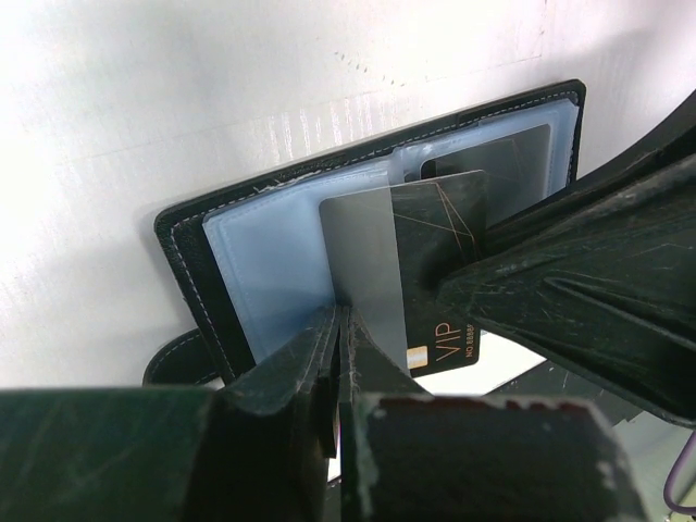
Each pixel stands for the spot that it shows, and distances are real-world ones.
measured distance point [382, 175] to point [302, 38]: 0.04 m.
camera depth of point [382, 175]: 0.13 m.
shallower of point [302, 38] and point [463, 264]: Point [302, 38].
